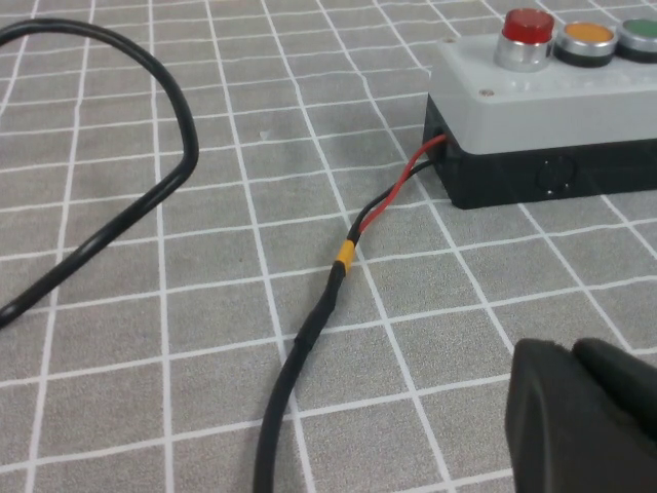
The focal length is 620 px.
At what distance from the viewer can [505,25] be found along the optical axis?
0.311 m

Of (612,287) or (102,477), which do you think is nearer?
(102,477)

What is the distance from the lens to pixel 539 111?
303mm

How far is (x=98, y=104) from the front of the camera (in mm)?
424

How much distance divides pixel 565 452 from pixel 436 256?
0.776ft

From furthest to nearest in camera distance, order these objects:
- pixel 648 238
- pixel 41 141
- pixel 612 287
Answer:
pixel 41 141
pixel 648 238
pixel 612 287

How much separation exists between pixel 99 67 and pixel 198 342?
0.283 meters

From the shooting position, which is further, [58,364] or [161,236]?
[161,236]

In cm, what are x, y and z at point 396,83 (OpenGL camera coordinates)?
(5.4, 12.3, -44.7)

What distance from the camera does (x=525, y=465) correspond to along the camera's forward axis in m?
0.106

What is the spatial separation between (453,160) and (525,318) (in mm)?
96

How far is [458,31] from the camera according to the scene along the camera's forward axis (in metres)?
0.514

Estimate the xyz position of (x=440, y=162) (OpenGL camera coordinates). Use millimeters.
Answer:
(68, 52, -352)

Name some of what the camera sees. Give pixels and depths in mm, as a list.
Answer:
- box (554,102): 302 mm

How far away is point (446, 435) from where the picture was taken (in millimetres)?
239

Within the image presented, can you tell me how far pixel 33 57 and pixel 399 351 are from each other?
0.381 m

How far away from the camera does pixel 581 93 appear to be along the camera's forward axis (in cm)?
30.2

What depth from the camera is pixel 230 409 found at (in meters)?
0.248
